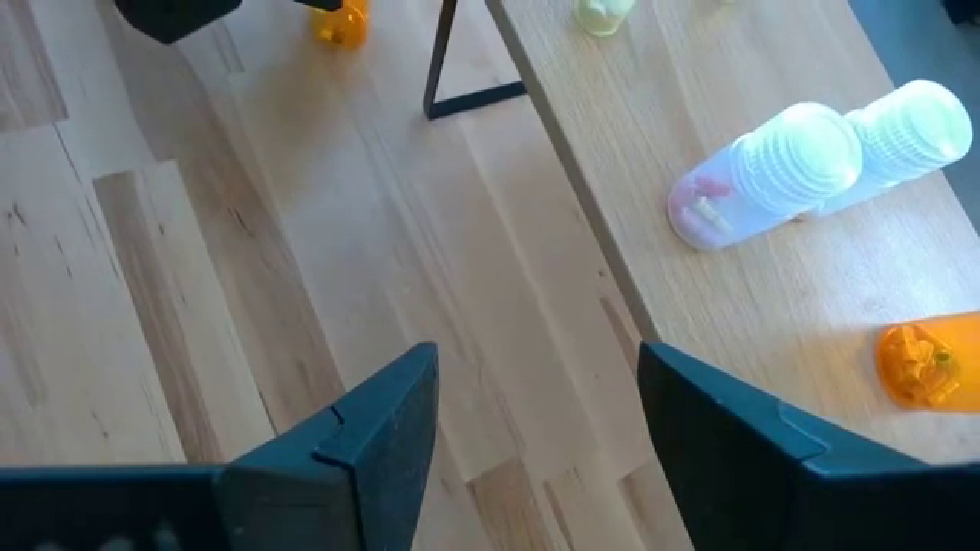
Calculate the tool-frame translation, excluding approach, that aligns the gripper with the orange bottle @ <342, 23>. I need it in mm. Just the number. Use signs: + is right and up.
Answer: -118, 98
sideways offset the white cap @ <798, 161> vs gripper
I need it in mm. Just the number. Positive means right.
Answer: 82
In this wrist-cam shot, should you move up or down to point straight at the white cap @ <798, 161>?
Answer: up
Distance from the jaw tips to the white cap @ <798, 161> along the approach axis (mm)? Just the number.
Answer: 59
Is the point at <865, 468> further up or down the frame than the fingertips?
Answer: down
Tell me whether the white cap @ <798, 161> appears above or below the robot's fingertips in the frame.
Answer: above
